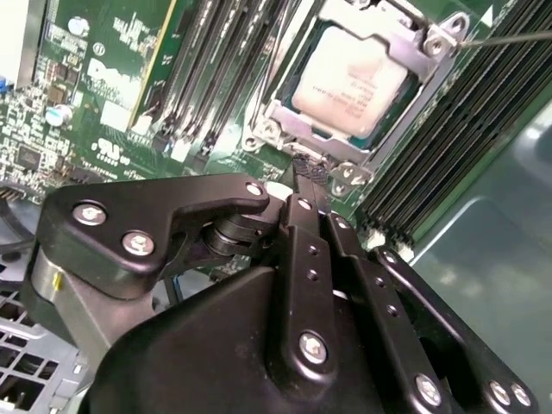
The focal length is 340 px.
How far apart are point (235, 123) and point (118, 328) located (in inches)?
5.02

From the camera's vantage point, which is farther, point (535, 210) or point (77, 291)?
point (535, 210)

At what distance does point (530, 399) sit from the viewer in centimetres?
8.1

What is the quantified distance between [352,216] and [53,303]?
0.159 meters

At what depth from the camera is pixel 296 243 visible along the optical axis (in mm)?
92

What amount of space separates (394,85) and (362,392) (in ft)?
0.439

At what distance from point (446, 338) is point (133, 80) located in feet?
0.549

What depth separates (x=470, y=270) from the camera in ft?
0.555

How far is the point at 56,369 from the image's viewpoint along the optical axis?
195mm

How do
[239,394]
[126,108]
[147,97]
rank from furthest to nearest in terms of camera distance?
[126,108] → [147,97] → [239,394]

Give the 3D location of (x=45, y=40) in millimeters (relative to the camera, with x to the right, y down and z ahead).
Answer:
(-106, -76, 156)

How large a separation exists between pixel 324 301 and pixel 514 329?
0.360 ft

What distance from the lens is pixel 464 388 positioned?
0.082 metres

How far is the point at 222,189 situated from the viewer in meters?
0.105

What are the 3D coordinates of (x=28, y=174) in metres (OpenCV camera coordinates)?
(-0.138, -0.017, 0.191)

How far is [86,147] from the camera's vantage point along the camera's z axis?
0.597 feet

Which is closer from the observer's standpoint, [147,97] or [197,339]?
[197,339]

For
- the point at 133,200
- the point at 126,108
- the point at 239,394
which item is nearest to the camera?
the point at 239,394

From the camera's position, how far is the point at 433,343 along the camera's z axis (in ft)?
0.323

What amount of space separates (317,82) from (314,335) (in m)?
0.123

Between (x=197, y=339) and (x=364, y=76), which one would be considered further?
(x=364, y=76)

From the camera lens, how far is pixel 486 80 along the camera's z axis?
16.1cm

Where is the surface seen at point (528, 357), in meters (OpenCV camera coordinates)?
(0.096, 0.058, 0.128)
